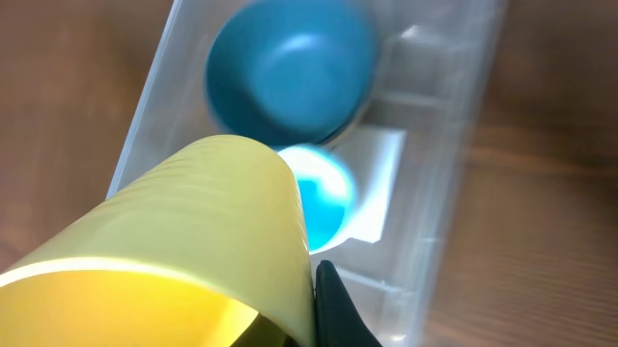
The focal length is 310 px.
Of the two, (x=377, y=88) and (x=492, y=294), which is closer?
(x=492, y=294)

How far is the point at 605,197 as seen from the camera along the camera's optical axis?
291mm

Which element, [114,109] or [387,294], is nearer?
[387,294]

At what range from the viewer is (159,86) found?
29.2cm

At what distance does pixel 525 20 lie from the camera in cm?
33.5

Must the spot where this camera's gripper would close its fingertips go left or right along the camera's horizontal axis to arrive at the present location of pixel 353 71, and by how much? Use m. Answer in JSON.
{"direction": "right", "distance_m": 0.048}

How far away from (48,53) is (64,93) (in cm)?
9.2

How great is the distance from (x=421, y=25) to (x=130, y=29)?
0.429 meters

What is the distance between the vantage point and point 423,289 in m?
0.318

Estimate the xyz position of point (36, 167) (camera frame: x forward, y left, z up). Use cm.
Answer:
(49.3, 42.9, 0.8)

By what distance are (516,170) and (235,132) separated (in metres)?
0.284

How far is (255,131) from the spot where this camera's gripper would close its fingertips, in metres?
0.254

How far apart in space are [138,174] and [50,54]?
41.5 cm

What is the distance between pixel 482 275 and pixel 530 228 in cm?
6.5

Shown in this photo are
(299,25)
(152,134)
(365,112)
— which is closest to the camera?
(152,134)

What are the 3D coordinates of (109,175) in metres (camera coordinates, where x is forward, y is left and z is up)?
(0.450, 0.284, -0.005)

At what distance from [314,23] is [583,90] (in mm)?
278

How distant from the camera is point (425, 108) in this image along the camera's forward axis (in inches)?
13.66

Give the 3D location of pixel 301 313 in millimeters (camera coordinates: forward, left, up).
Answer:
(67, 1, -31)

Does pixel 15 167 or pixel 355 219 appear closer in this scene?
pixel 355 219

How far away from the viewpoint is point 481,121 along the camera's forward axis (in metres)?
0.330

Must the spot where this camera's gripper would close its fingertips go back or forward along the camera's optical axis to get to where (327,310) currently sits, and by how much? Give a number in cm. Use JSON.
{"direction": "back", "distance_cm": 3.2}

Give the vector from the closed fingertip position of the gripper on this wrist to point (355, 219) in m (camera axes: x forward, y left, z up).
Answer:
(0.252, -0.055, -0.017)

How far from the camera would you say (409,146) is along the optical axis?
13.56 inches

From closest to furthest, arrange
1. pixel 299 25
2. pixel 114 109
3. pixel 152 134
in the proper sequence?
pixel 152 134, pixel 299 25, pixel 114 109

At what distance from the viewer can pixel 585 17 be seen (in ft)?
1.050

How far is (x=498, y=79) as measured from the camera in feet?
1.090
